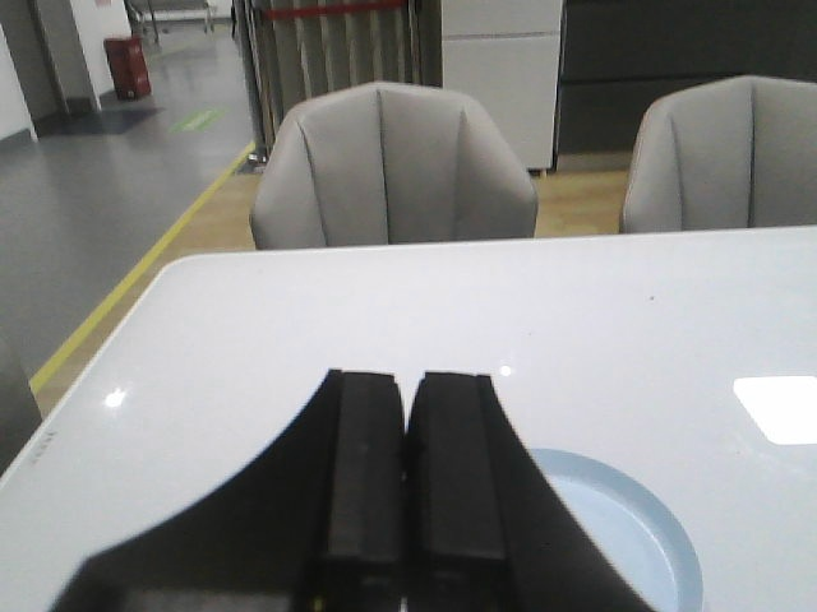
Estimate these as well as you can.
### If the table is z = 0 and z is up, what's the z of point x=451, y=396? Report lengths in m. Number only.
0.306

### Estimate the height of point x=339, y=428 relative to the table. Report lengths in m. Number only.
0.308

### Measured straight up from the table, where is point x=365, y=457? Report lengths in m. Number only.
0.308

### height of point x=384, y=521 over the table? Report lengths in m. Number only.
0.310

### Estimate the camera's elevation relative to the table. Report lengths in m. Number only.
0.373

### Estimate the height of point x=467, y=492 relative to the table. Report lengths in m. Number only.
0.310

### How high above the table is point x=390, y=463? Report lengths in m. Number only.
0.308

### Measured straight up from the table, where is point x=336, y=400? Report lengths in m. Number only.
0.307

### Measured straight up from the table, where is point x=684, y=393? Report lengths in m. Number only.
0.000

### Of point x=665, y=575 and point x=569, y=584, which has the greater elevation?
point x=569, y=584

